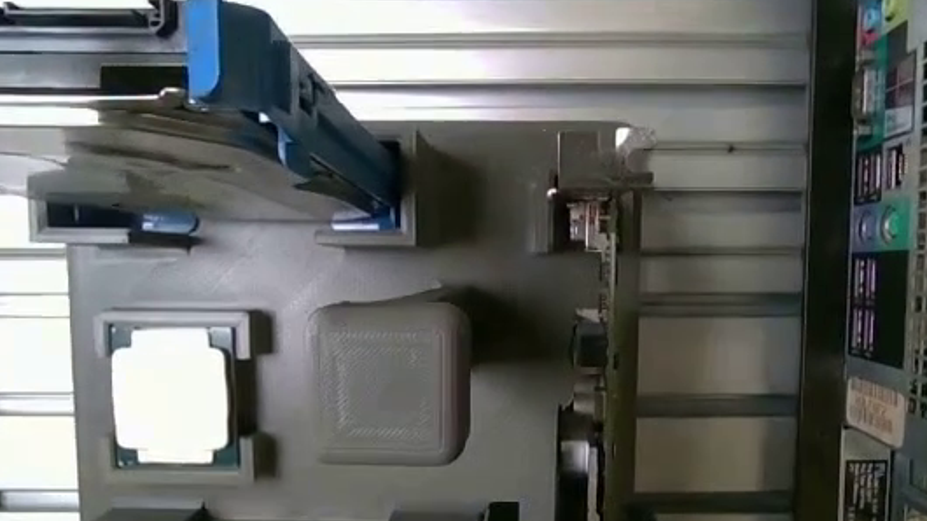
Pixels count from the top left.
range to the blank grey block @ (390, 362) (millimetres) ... 121
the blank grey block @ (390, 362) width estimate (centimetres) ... 2.8
